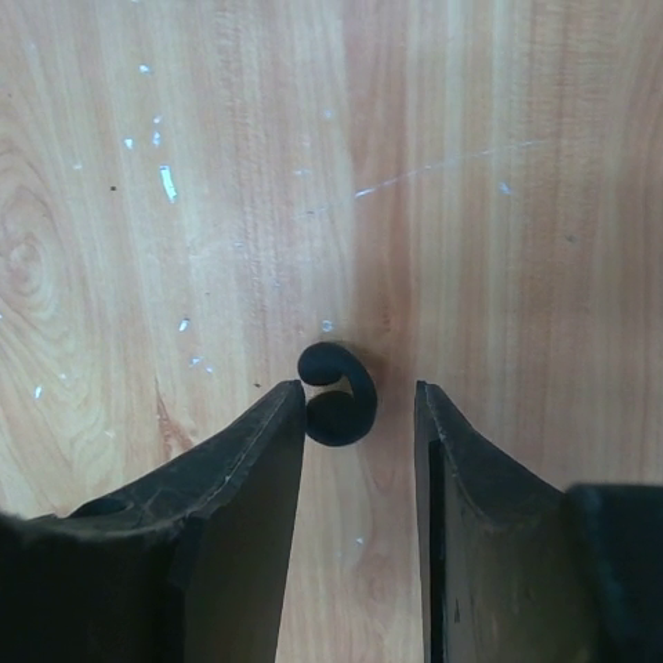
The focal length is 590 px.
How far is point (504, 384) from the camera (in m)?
0.16
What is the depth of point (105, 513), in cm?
7.0
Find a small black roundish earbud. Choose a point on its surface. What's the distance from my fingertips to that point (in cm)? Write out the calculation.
Where the fingertips would meet: pixel (351, 400), depth ≈ 14.9 cm
Small black roundish earbud: pixel (339, 394), depth ≈ 15.8 cm
Ahead = object depth − fingertip depth = 15.8 − 14.9 = 0.9 cm
Right of the fingertips ≈ -0.4 cm
Down from the fingertips ≈ 0.0 cm
Straight-line distance = √(ahead² + right² + down²) = √(0.9² + (-0.4)² + 0.0²) = 1.0 cm
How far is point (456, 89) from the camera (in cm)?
13.3
